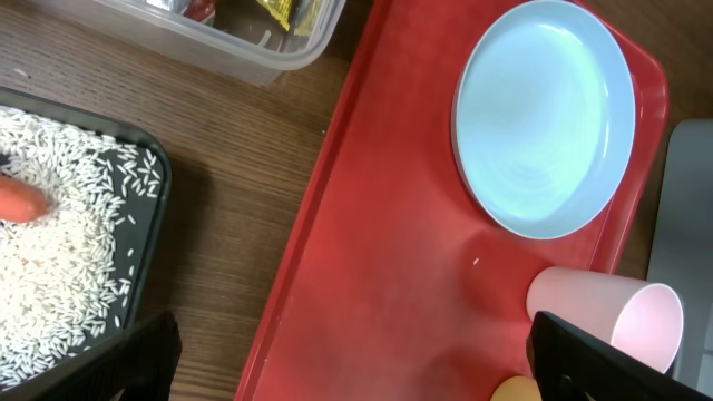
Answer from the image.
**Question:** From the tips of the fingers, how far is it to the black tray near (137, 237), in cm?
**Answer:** My estimate: 17.3 centimetres.

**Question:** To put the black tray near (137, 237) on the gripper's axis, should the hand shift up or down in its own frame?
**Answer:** The gripper should go down.

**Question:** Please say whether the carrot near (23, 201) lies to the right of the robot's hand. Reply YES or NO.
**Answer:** NO

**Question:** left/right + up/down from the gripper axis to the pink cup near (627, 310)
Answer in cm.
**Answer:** The gripper should go 18.1 centimetres right and 9.9 centimetres down.

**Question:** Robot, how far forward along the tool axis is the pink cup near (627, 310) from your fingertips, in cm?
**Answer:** Looks like 11.2 centimetres.

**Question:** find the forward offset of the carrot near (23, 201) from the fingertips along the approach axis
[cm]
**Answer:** The carrot near (23, 201) is 8.9 centimetres ahead.

